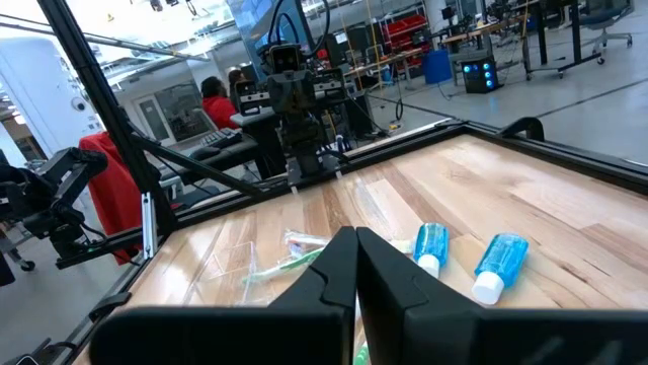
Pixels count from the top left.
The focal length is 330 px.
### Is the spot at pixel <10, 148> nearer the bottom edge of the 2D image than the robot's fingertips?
no

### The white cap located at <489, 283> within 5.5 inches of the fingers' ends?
no

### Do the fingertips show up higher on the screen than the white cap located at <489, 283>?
yes

